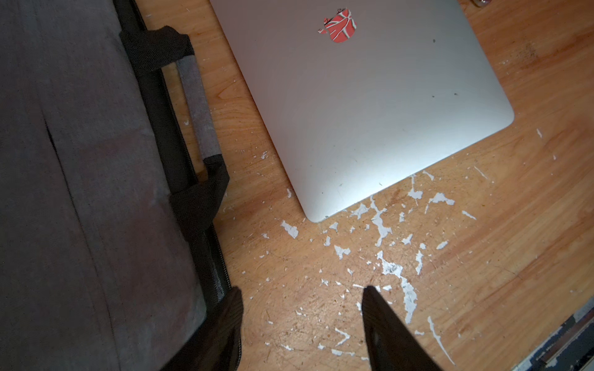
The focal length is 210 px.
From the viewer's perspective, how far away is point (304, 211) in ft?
0.68

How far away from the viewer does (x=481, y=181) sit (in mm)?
245

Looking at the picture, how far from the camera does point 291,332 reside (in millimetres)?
194

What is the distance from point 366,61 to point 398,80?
0.04 meters

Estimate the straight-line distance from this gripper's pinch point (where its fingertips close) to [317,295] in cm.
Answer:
12.0

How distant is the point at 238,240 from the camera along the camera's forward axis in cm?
19.8

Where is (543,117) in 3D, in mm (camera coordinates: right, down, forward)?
(320, -77, 271)

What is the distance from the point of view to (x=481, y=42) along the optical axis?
27.0 centimetres

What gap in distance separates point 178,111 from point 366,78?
0.20 meters

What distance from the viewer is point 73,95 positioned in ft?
0.53

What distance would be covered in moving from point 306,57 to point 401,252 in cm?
22.2

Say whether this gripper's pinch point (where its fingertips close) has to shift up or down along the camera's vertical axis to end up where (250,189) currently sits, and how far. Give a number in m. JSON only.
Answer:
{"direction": "up", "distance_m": 0.043}

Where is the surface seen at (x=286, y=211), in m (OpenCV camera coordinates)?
(-0.012, 0.028, 0.208)

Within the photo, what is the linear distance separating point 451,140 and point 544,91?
171 mm

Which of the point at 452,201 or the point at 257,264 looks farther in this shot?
the point at 452,201

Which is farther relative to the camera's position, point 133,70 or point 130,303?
point 133,70

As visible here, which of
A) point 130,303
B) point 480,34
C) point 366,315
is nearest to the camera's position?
point 366,315

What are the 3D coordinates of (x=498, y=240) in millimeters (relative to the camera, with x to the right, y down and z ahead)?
(230, 64, 239)

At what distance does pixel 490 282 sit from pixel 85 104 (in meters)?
0.42

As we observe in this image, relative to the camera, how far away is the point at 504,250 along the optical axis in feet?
0.78

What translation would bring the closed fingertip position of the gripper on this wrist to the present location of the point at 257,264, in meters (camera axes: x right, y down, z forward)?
(-0.039, 0.024, 0.102)

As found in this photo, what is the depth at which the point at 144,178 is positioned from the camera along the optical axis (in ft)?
0.53

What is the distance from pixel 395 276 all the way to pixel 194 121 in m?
0.25

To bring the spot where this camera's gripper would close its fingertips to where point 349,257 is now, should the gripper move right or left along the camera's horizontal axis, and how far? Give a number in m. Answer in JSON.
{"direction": "right", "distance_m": 0.052}

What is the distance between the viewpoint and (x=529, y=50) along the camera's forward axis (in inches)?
11.12

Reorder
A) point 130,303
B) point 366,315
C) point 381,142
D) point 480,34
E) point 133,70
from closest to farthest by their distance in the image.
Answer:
point 366,315 → point 130,303 → point 133,70 → point 381,142 → point 480,34

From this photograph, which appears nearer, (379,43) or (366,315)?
(366,315)
